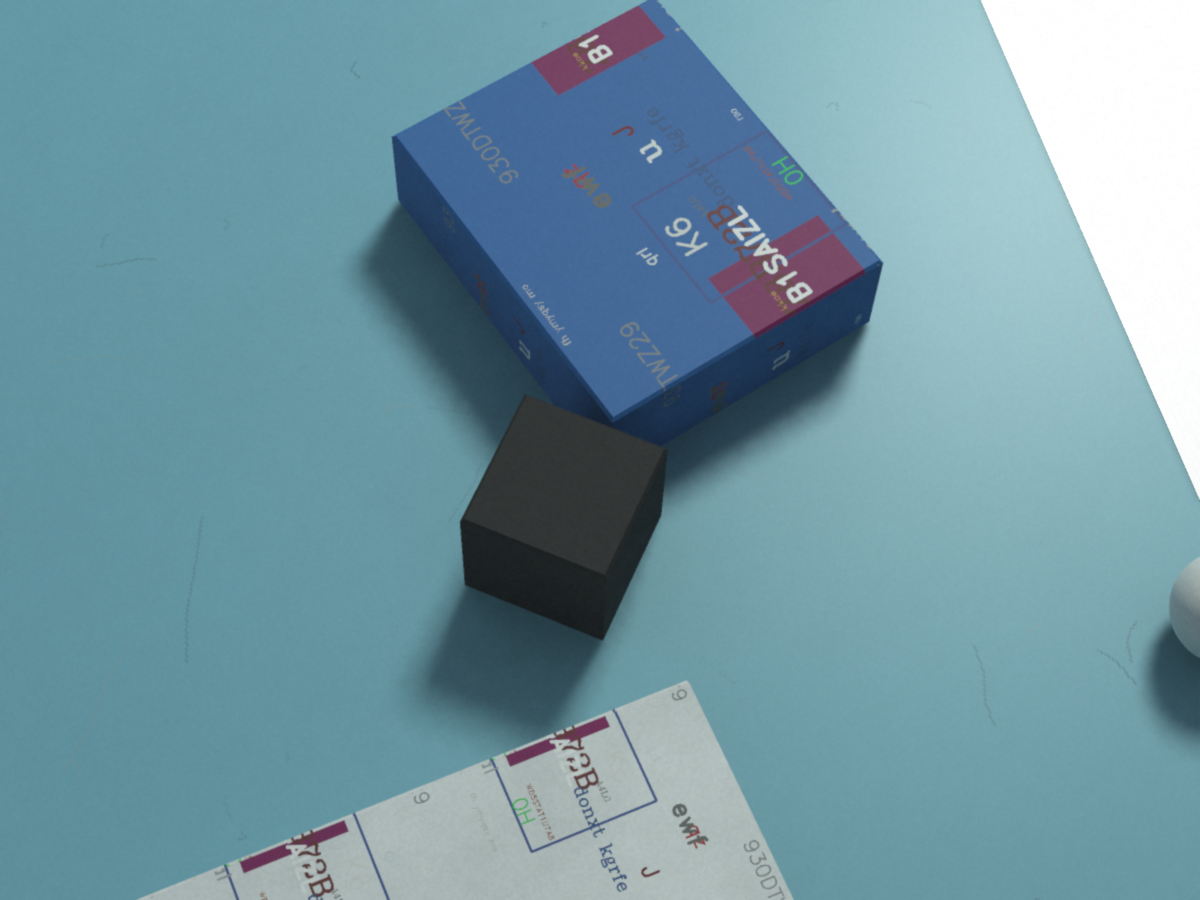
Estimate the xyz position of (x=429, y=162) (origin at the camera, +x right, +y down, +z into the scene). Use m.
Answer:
(-0.040, -0.068, 0.546)

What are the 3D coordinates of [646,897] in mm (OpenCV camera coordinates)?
(10, 93, 483)

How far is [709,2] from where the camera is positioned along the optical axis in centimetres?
60.5

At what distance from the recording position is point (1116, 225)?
575 millimetres

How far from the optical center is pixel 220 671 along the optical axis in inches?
20.30

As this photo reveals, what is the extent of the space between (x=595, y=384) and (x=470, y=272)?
52 millimetres

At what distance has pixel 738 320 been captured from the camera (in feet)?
1.731

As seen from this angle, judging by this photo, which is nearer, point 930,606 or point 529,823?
point 529,823

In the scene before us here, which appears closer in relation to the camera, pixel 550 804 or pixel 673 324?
pixel 550 804

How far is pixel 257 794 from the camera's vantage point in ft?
1.648

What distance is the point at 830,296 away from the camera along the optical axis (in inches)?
21.00

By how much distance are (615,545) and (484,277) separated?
8.4 centimetres

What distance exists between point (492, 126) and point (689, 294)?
0.065m

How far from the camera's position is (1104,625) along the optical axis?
52.5 centimetres

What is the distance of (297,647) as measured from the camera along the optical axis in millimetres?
519

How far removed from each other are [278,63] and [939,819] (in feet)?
0.832
